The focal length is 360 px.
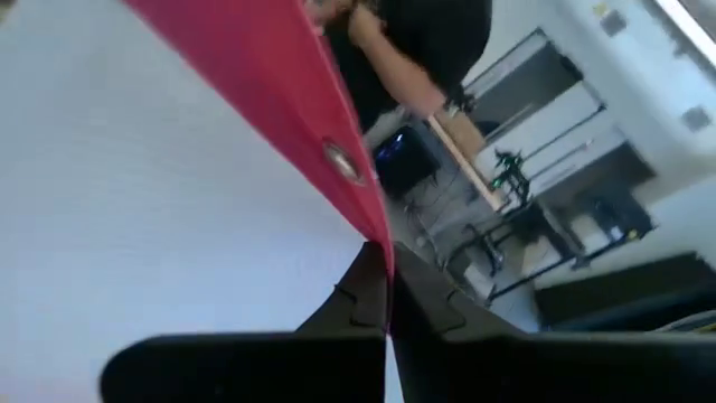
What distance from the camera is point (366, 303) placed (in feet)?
0.223

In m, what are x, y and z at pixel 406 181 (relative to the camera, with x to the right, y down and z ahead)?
(0.461, -0.185, 3.276)

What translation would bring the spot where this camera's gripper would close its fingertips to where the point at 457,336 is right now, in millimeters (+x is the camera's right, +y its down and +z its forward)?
(6, 3, -50)

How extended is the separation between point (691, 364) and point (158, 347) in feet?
0.173

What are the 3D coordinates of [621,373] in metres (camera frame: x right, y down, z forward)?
(0.027, 0.017, 0.036)

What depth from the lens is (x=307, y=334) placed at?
1.44 inches

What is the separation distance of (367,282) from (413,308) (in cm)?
1.1

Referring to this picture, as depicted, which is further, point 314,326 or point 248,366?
point 314,326

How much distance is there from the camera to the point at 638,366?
3.6 cm

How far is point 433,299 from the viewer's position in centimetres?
7.1

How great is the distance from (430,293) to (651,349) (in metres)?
0.040

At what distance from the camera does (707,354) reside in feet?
0.117

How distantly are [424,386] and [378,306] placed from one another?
0.020 metres

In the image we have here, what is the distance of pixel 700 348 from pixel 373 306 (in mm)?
45

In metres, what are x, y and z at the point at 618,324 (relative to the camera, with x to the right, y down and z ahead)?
(2.568, 1.188, 3.508)

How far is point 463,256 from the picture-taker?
10.883 feet

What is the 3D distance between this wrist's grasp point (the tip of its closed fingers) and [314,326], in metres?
0.053

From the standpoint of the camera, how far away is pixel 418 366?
7.7 centimetres

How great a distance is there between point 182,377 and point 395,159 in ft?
10.736

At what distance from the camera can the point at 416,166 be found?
10.553 ft

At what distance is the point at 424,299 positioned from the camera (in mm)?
72
